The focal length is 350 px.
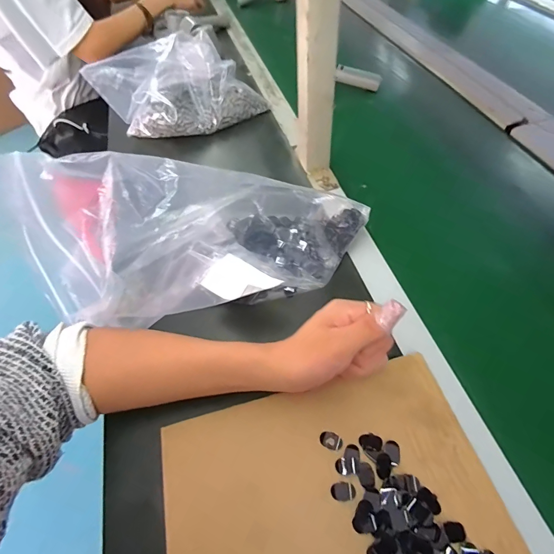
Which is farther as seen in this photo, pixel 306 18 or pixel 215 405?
pixel 306 18

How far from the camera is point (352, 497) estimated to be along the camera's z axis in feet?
0.953

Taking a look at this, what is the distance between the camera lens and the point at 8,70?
913mm

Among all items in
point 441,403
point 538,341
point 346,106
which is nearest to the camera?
point 441,403

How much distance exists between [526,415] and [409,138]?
20.83 inches

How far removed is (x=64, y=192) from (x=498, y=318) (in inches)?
27.63

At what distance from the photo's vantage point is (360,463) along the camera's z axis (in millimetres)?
304

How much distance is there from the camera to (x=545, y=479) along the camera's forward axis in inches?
19.49

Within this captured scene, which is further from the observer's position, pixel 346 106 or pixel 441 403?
pixel 346 106

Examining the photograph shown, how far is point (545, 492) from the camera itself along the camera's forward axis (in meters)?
0.487

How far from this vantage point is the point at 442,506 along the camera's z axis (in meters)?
0.281

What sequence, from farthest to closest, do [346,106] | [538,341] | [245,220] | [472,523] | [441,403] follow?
[346,106]
[538,341]
[245,220]
[441,403]
[472,523]

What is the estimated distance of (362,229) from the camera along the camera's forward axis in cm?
44.5

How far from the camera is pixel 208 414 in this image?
0.339 meters

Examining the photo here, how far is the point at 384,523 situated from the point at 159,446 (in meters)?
0.205

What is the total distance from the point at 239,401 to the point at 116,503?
13.4 centimetres

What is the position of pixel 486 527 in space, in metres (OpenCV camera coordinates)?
(0.160, 0.192, 0.271)

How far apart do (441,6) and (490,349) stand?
6.475ft

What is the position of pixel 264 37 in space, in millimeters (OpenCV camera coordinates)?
(-39, -751, 1111)

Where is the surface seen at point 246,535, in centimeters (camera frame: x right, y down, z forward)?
(-2.5, 21.3, 29.2)

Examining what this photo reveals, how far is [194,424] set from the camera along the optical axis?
1.109ft

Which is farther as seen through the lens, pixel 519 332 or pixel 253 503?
pixel 519 332

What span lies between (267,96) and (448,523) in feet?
2.355
